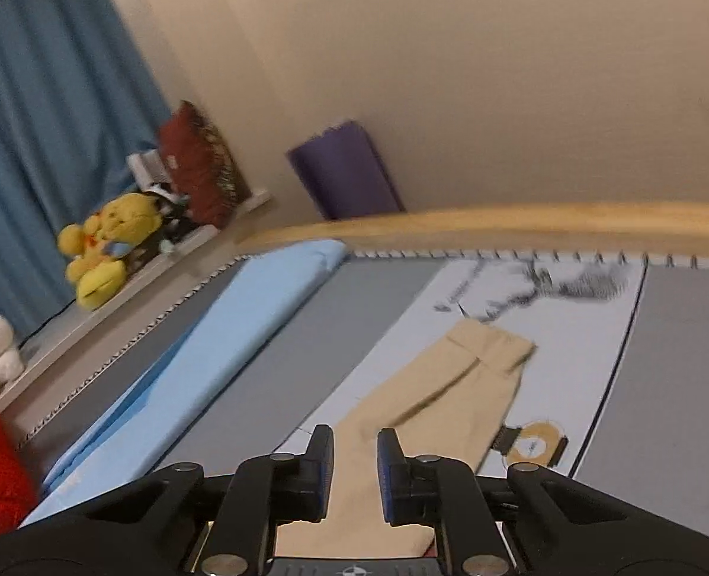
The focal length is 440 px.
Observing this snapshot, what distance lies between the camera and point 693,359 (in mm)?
320

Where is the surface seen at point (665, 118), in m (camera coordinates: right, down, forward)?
(0.589, -0.345, 0.651)

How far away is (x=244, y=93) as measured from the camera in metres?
1.24

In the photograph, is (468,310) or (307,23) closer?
(468,310)

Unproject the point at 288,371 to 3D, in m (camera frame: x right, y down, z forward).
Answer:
(-0.097, 0.121, 0.632)

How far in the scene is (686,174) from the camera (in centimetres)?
67.7

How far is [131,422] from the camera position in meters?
0.67

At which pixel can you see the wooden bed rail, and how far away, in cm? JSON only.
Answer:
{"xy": [538, 224], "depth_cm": 58.3}

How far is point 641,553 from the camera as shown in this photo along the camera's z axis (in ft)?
0.16

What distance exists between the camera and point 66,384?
97.0 centimetres

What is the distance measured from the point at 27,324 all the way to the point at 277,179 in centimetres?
114.7

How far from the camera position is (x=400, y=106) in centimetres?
107.1

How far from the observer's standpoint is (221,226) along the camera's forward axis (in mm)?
1233

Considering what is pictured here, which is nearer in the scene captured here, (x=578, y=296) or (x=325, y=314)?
(x=578, y=296)

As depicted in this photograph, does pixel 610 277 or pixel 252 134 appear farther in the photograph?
pixel 252 134

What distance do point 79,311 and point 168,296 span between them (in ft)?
1.23

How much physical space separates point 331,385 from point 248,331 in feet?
0.79

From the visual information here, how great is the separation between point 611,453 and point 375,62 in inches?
40.69
